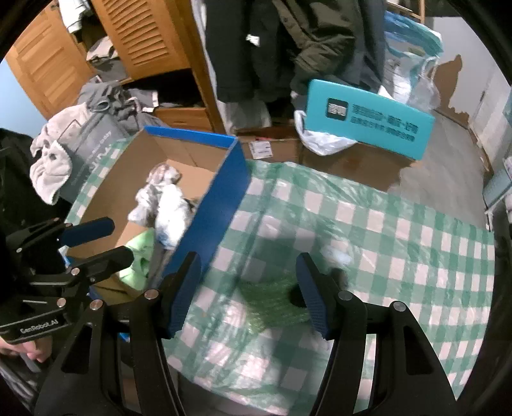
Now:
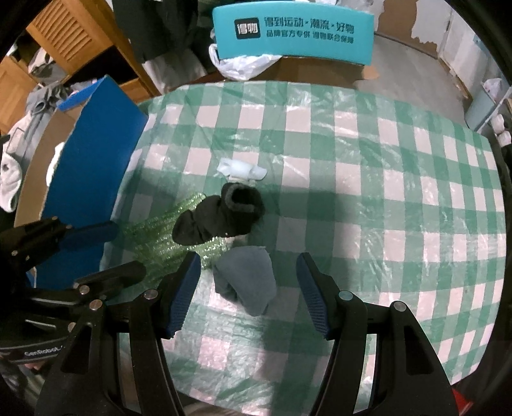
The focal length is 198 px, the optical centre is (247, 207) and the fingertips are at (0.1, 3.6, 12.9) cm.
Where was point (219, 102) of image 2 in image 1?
[322, 192]
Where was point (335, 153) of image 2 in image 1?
[393, 250]
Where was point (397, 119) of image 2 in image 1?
[434, 227]
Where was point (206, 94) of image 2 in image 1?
[312, 180]
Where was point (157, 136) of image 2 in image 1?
[270, 208]
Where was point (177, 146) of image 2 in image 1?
[288, 223]
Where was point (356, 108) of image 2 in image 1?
[411, 216]
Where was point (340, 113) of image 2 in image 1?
[401, 220]
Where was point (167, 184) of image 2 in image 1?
[279, 255]
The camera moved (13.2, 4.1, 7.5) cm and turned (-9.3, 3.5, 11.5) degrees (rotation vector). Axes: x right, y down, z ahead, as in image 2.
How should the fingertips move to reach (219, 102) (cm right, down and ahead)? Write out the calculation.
Match in image 1: (322, 192)
Lens distortion: too large to triangulate
Depth by eye ≈ 23.6 cm
Right of the camera ≈ -3.8 cm
Down from the camera ≈ -13.9 cm
Offset = (right, down, depth) − fingertips = (-3.8, -13.9, 23.6) − (0.1, 3.6, 12.9) = (-3.9, -17.5, 10.7) cm
Between the fingers? no
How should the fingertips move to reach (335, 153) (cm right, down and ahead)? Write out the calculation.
Match in image 1: (393, 250)
Lens distortion: too large to triangulate
Depth by eye ≈ 20.0 cm
Right of the camera ≈ 9.8 cm
Down from the camera ≈ -6.0 cm
Offset = (right, down, depth) − fingertips = (9.8, -6.0, 20.0) − (0.1, 3.6, 12.9) = (9.7, -9.6, 7.1) cm
Between the fingers? no
